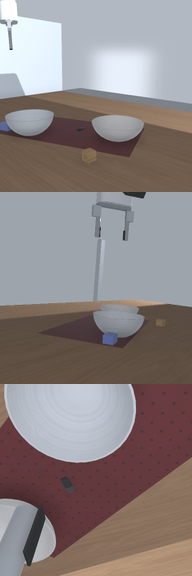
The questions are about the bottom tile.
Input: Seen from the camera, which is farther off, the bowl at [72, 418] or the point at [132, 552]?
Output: The point at [132, 552].
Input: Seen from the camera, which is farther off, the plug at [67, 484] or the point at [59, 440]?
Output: The plug at [67, 484].
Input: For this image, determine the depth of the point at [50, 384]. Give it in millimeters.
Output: 374 mm.
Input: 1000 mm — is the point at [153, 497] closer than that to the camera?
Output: Yes.
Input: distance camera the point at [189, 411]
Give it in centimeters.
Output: 38.0 cm.
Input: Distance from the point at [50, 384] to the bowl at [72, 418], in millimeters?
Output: 55 mm.
